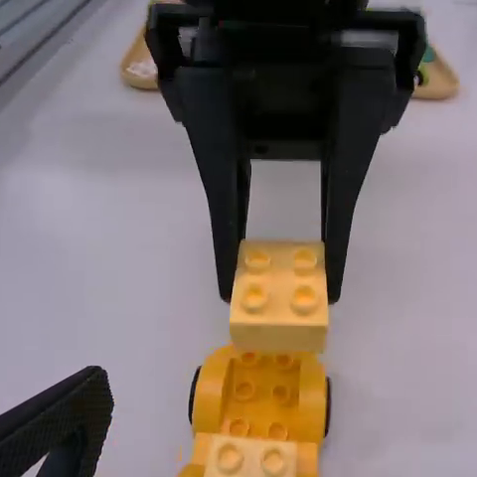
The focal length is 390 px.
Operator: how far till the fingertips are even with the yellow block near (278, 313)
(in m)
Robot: 0.035
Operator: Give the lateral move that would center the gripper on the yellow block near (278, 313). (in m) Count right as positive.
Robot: -0.006
